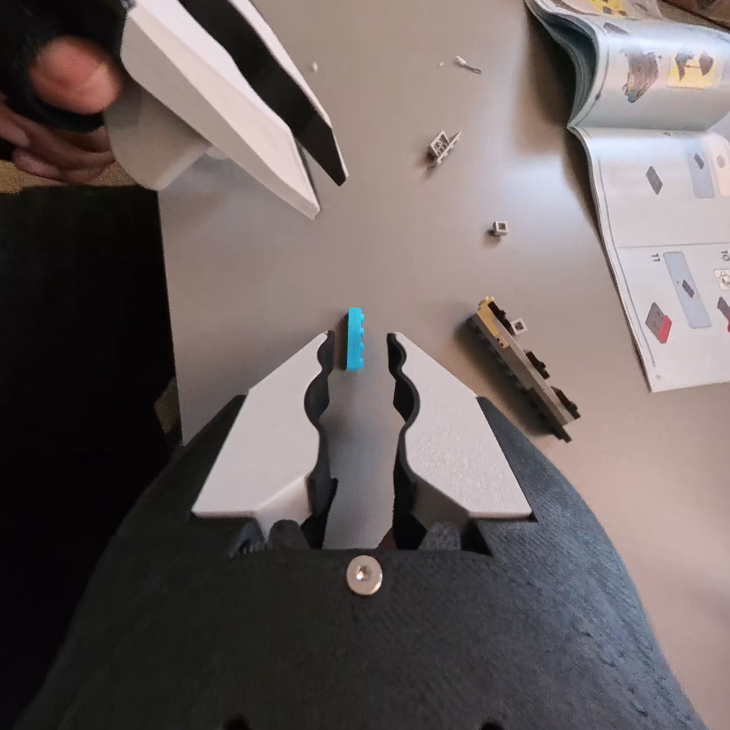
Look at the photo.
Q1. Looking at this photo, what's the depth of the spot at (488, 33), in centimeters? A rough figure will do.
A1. 23 centimeters.

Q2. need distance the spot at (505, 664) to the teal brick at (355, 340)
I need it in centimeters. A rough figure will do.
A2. 13 centimeters.

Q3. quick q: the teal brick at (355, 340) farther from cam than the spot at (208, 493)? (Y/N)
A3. Y.

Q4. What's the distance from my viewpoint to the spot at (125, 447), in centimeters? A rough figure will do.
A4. 27 centimeters.

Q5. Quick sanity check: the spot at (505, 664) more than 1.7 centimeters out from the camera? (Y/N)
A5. Y.

